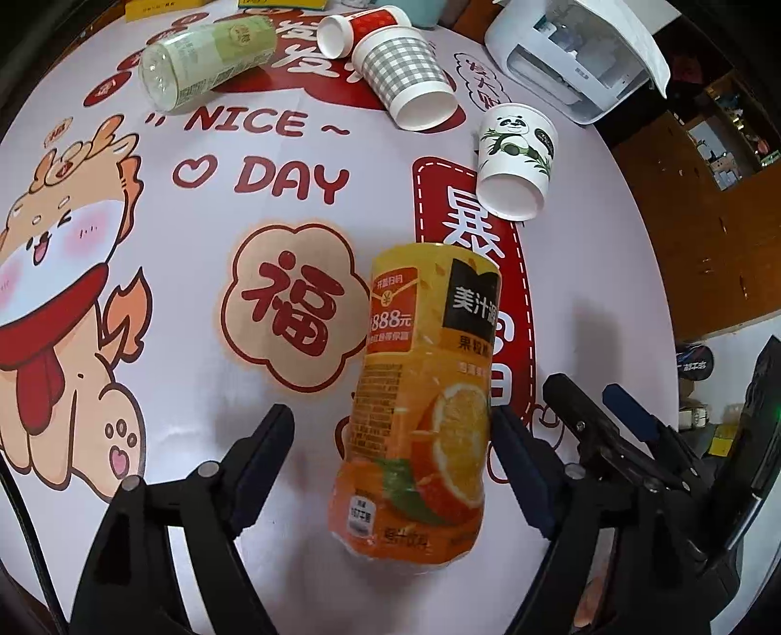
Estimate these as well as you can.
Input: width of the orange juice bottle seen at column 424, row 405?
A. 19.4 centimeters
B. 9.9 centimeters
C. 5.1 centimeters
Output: C
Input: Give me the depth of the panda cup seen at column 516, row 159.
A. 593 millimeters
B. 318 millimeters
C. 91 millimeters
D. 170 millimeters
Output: D
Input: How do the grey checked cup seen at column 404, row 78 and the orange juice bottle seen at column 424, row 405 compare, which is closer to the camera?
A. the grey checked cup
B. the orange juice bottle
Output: B
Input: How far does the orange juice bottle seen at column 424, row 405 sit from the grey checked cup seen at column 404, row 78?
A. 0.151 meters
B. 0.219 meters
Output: B
